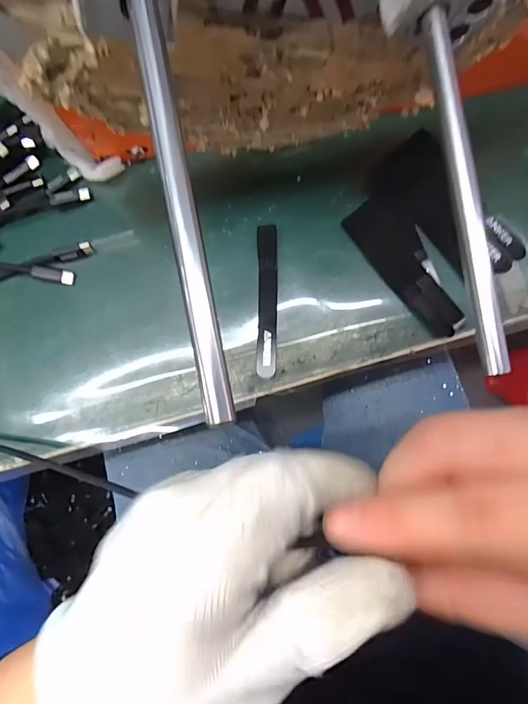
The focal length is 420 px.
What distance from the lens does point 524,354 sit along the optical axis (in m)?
0.888

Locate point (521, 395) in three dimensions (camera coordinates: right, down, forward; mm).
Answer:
(538, 90, 871)

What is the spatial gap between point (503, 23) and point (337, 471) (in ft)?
0.621

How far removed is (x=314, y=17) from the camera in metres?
0.159

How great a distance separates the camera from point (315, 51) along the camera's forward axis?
0.173m

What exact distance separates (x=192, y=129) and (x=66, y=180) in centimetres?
13.0

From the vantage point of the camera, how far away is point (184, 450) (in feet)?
1.490

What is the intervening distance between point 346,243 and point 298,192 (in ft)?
0.156

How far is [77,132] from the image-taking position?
251 millimetres

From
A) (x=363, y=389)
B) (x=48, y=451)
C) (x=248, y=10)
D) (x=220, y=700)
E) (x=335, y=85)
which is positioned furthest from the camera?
(x=363, y=389)

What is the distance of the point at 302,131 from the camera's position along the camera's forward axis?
217mm

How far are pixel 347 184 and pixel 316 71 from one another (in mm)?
102

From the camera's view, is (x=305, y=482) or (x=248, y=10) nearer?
(x=305, y=482)

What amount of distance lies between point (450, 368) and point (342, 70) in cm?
39.8

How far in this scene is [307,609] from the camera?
112mm

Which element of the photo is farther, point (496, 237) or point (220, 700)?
point (496, 237)

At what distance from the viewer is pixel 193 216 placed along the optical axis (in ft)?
0.356

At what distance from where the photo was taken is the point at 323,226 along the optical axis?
27.6 cm

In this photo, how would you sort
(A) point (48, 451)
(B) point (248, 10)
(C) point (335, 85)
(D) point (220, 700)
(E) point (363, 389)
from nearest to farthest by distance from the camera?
(D) point (220, 700)
(B) point (248, 10)
(C) point (335, 85)
(A) point (48, 451)
(E) point (363, 389)

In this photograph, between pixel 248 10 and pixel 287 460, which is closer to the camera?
pixel 287 460

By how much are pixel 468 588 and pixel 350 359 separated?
16.2 centimetres

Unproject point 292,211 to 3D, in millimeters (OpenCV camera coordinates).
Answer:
(19, -94, 277)

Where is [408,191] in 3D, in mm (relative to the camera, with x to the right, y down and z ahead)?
(93, -103, 269)
